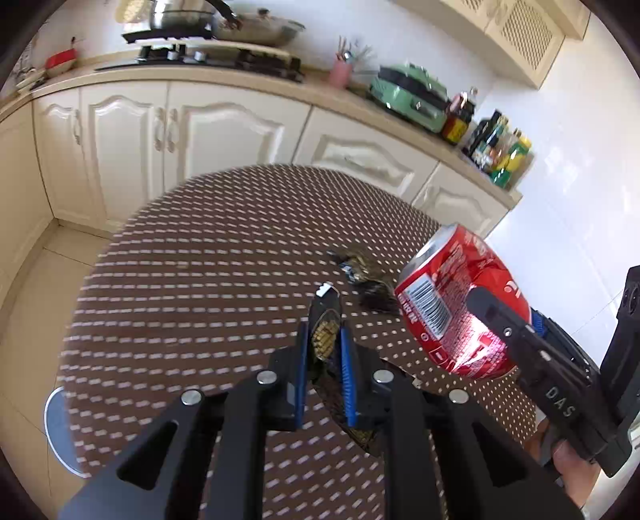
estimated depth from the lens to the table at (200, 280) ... 18 centimeters
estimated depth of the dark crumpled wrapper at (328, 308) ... 12 centimeters
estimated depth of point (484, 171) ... 72 centimeters
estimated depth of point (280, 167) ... 34 centimeters
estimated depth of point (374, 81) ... 73 centimeters
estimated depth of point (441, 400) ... 7 centimeters
